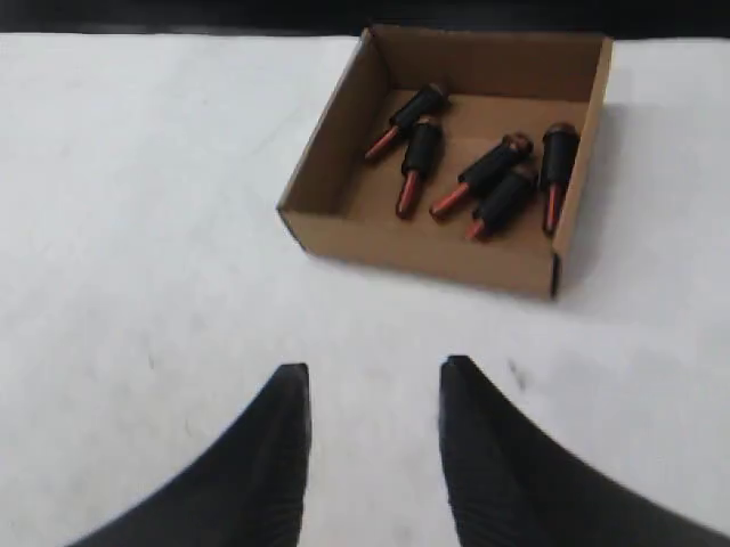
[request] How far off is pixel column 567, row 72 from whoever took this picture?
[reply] 36.1 centimeters
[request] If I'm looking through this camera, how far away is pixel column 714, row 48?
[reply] 37.9 centimeters
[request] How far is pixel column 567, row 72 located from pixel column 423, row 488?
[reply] 26.7 centimeters
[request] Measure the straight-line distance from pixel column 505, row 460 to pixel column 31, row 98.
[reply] 57.1 centimeters
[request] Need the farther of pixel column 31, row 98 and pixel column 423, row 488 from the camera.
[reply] pixel column 31, row 98
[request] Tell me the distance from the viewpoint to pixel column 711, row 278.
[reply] 29.1 centimeters
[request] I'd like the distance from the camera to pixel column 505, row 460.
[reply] 8.1 centimeters
